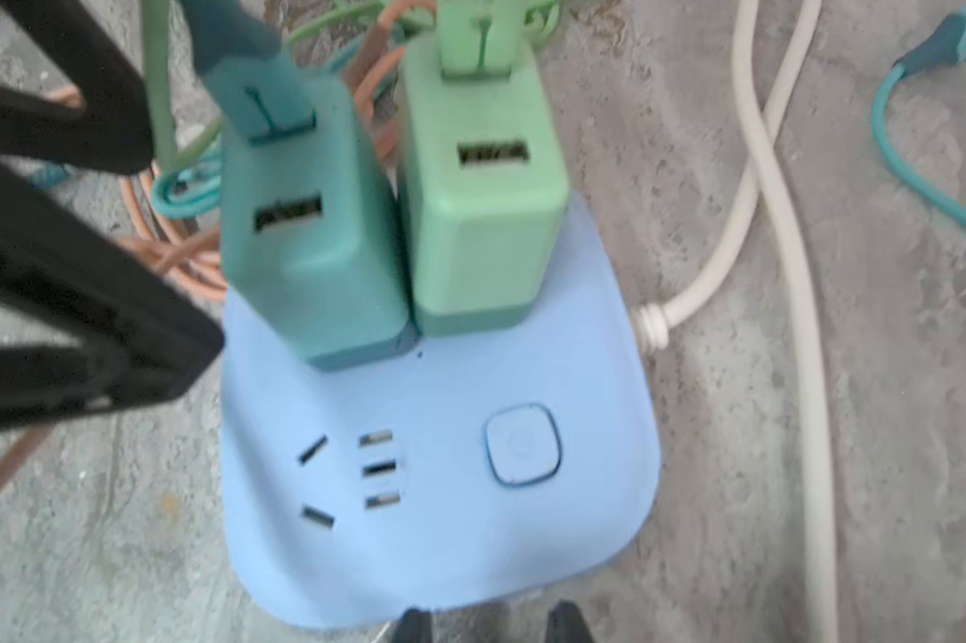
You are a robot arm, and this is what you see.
### Told to pick the object farther right in the photo, which should the robot choose: the teal plug located at (312,257) or the light green plug located at (482,212)?
the light green plug

### For the slowest grab of the teal plug located at (312,257), should the gripper parked at the right or left edge of the picture be used?
right

